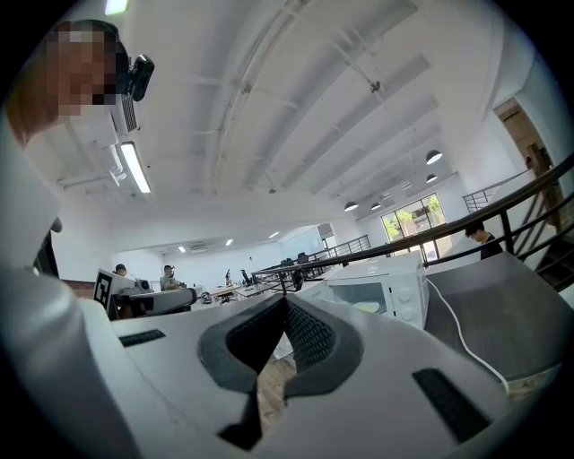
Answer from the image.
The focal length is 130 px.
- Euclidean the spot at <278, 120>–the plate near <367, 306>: 325 cm
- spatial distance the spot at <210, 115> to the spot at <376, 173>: 607 cm
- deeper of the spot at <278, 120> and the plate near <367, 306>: The spot at <278, 120>
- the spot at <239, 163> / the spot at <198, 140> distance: 128 cm
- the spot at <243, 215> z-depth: 418 cm
